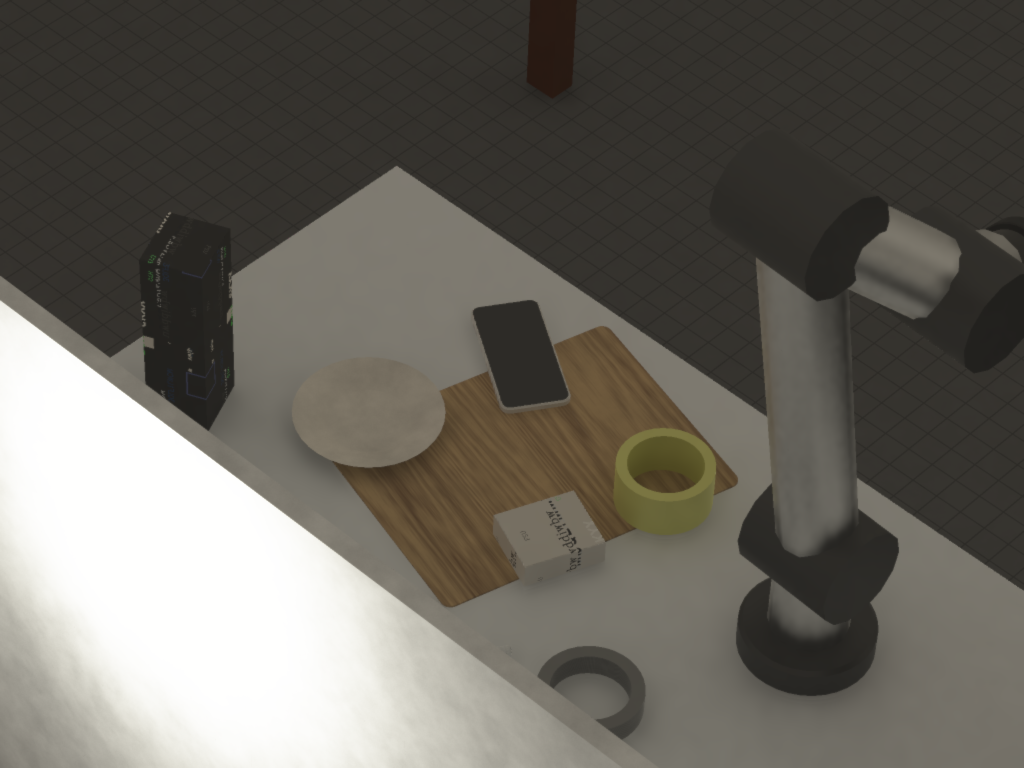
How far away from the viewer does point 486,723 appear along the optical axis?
3088 mm

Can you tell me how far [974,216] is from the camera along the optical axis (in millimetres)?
5143

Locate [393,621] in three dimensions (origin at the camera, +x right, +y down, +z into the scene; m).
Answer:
(-0.095, 0.190, 3.110)

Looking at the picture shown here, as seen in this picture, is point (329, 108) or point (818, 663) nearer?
point (818, 663)

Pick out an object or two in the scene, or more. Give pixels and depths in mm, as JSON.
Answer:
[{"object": "box", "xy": [549, 538], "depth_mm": 3705}, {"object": "phone", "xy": [520, 356], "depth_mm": 3905}]

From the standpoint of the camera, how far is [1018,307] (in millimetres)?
3262

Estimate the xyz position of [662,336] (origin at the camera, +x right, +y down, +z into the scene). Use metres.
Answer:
(0.193, -0.061, 4.966)

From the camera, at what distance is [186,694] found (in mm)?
3448

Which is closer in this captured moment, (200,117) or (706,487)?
(706,487)

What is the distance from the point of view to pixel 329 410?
3849 millimetres

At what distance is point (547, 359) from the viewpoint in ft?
12.804

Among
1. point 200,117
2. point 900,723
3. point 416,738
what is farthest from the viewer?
point 200,117

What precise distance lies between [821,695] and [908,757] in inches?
4.13

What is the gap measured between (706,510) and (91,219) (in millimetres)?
1556

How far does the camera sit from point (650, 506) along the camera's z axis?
3.726 m

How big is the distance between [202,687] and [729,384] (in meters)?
1.611

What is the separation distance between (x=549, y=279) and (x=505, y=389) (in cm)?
17.7

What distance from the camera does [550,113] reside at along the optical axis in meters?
5.261
